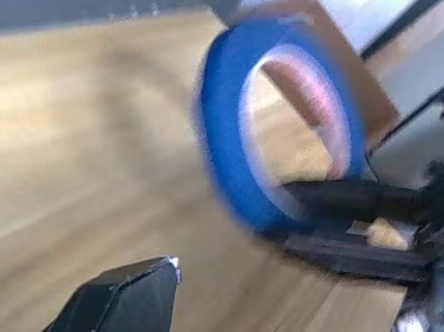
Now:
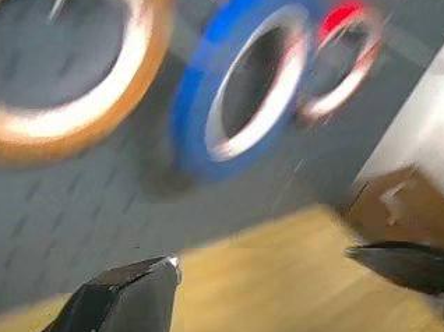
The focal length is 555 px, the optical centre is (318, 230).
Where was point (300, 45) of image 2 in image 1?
out of view
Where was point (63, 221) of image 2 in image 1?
out of view
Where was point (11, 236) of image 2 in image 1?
out of view
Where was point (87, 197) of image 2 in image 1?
out of view
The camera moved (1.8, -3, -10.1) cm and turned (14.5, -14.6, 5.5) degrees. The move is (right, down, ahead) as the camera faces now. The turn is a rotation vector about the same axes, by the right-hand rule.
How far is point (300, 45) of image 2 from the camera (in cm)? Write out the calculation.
Match in image 1: out of view, so can't triangulate
Depth by eye ≈ 35.4 cm
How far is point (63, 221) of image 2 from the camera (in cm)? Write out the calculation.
Match in image 1: out of view, so can't triangulate
Depth by eye ≈ 31.2 cm
